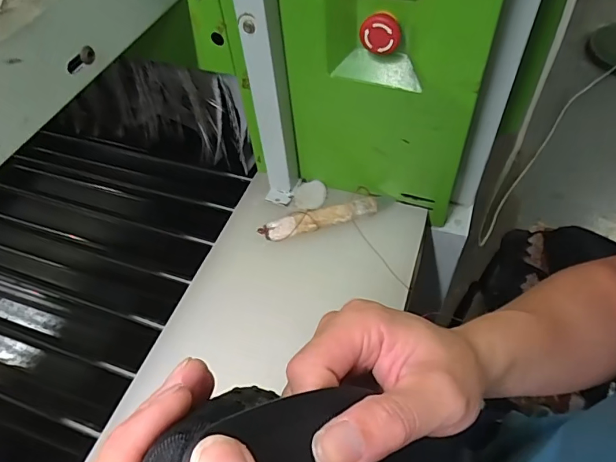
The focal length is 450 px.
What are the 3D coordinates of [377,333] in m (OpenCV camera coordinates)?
(0.036, 0.052, 0.233)

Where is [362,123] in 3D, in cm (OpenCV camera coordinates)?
(6.0, -11.8, 49.6)

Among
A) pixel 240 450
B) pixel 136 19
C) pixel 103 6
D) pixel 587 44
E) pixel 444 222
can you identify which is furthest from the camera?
pixel 587 44

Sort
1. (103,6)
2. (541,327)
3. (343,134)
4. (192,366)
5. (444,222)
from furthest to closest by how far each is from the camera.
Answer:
(444,222), (343,134), (103,6), (541,327), (192,366)

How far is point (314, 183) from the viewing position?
0.60 metres

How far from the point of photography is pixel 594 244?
2.450ft

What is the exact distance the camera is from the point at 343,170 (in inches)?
22.32

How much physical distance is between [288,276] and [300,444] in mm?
344

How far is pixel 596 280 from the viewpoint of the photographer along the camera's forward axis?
0.38 meters

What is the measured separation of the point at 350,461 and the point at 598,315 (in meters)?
0.26

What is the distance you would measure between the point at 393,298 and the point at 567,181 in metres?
1.33

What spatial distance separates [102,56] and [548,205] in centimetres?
144.1

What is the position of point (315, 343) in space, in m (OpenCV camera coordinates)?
(0.004, 0.054, 0.219)

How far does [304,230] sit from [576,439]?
0.33 m

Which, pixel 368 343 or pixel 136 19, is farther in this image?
pixel 136 19

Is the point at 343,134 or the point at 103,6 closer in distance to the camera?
the point at 103,6

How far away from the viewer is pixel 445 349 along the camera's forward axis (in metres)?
0.24

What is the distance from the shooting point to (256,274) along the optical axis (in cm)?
53.4

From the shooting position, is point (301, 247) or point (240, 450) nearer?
point (240, 450)

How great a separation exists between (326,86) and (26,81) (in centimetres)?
26.8

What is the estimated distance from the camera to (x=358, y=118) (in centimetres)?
49.3

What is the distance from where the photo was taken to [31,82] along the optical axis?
0.32 m

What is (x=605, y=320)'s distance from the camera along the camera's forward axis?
34.7 centimetres
